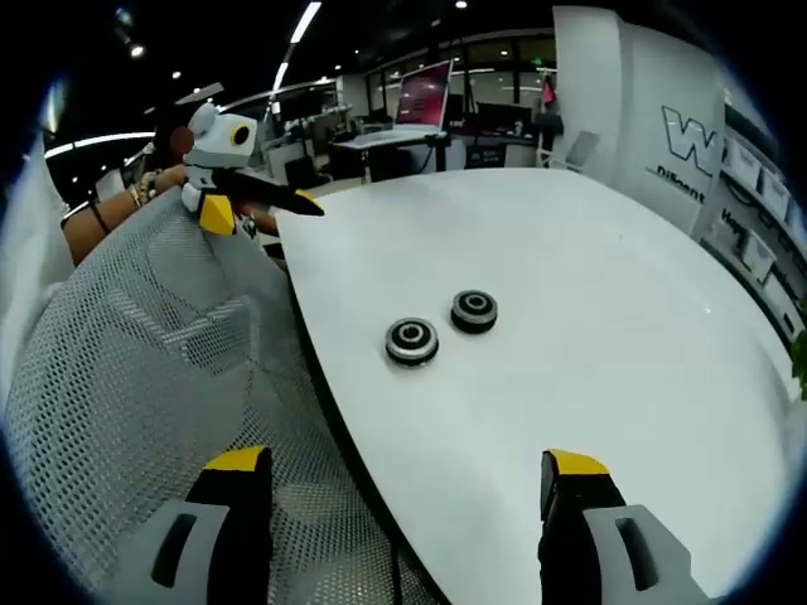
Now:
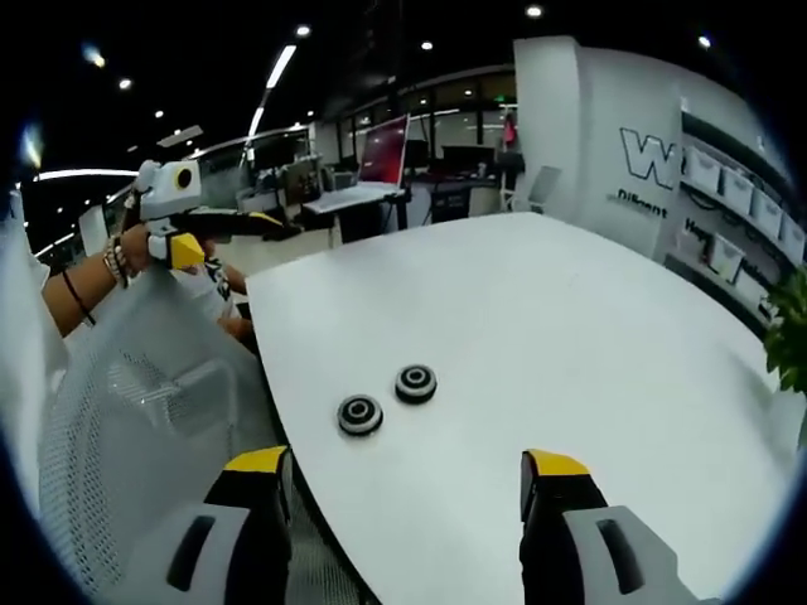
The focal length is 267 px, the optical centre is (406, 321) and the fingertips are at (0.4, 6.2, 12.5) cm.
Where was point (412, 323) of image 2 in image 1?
[464, 253]
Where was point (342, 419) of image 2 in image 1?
[391, 343]
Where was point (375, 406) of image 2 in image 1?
[430, 331]
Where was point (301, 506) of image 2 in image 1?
[331, 440]
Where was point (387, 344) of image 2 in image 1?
[438, 271]
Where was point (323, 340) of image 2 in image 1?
[365, 265]
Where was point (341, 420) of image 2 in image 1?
[389, 344]
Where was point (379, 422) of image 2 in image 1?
[434, 350]
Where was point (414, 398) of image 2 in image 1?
[472, 327]
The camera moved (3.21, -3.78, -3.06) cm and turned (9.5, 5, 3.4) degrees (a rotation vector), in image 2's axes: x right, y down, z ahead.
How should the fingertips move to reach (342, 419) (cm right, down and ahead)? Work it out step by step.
Match in image 1: (391, 343)
Lens distortion: too large to triangulate
Estimated depth ≈ 23.6 cm
Right of the camera ≈ -6.1 cm
Down from the camera ≈ 9.3 cm
From the fingertips = (right, down, depth) - fingertips = (-6.1, 9.3, 23.6) - (0.4, 6.2, 12.5) = (-6.5, 3.1, 11.1) cm
Would the fingertips close on that exact spot? no
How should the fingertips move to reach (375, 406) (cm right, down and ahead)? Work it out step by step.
Match in image 1: (430, 331)
Lens distortion: small
With the camera's turn undone = (430, 331) rotated by (-9.5, -5, -3.4) degrees = (409, 375)
Parallax in x = 409 - 375 = 34 px
Pixels from centre = 409 - 406 = 3 px
Depth = (focal length · move right - pixels from centre · move ahead) / parallax = (267 · 3.21 - 3 · (-3.06)) / 34 = (857.07 - (-9.18)) / 34 = 866.25 / 34 = 25.5 cm
Right of the camera ≈ -3.1 cm
Down from the camera ≈ 8.5 cm
From the fingertips = (right, down, depth) - fingertips = (-3.1, 8.5, 25.5) - (0.4, 6.2, 12.5) = (-3.5, 2.3, 13.0) cm
Would the fingertips close on that exact spot? no
